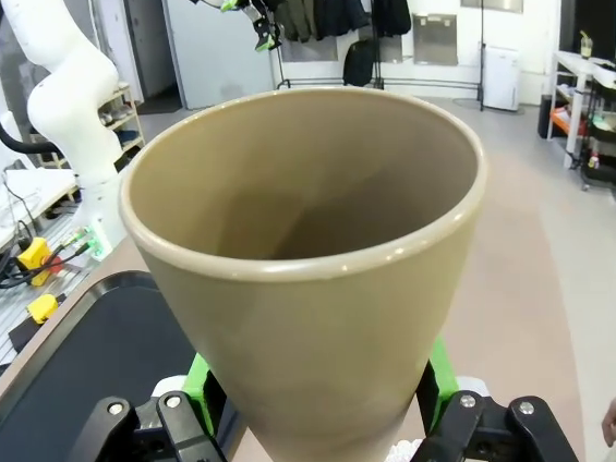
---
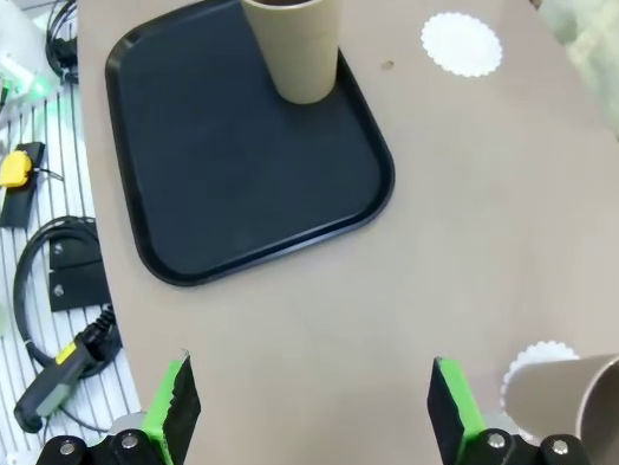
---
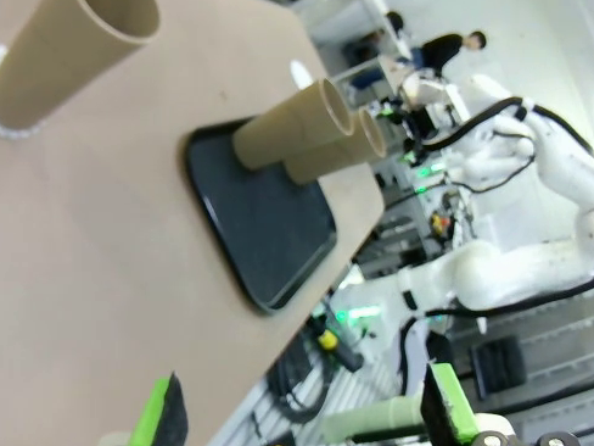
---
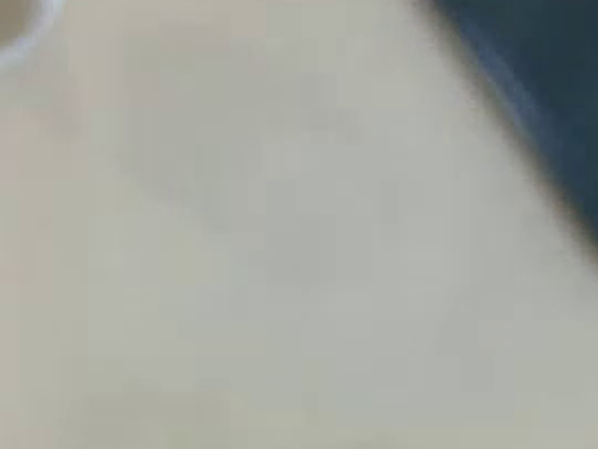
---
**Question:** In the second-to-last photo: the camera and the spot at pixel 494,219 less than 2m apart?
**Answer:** No.

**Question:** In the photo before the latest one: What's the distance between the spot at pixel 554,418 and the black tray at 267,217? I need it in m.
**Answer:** 3.801

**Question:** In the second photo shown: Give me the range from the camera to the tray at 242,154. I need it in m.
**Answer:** 0.430

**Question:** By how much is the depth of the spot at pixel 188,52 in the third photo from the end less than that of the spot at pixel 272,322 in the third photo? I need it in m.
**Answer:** 0.106

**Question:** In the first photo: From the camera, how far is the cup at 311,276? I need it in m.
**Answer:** 0.056

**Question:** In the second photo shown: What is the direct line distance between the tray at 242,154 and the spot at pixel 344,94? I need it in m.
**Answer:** 0.124

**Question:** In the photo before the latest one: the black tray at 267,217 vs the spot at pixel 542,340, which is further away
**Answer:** spot at pixel 542,340

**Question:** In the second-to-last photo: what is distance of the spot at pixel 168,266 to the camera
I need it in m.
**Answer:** 0.449

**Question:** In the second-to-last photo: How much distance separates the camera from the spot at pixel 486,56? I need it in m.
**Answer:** 4.426

